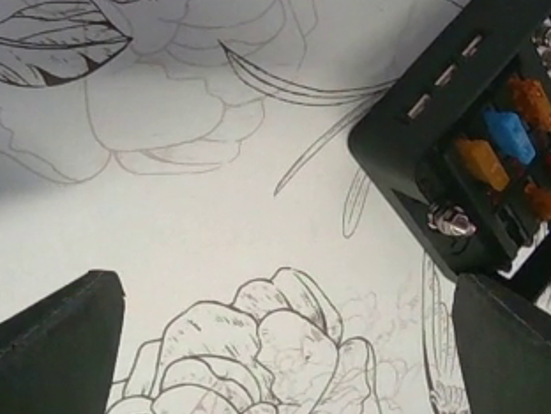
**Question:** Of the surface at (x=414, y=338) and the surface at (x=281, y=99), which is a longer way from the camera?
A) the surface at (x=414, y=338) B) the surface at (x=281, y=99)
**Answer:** A) the surface at (x=414, y=338)

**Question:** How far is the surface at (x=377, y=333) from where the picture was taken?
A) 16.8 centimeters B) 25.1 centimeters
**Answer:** B) 25.1 centimeters

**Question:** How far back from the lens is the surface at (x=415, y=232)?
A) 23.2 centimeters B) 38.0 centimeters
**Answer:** A) 23.2 centimeters

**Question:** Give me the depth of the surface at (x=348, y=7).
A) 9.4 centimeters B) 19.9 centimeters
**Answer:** B) 19.9 centimeters

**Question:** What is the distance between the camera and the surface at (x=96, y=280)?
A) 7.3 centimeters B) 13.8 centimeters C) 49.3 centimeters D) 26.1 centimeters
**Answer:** B) 13.8 centimeters

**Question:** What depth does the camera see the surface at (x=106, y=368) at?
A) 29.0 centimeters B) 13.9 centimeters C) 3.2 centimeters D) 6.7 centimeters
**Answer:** B) 13.9 centimeters

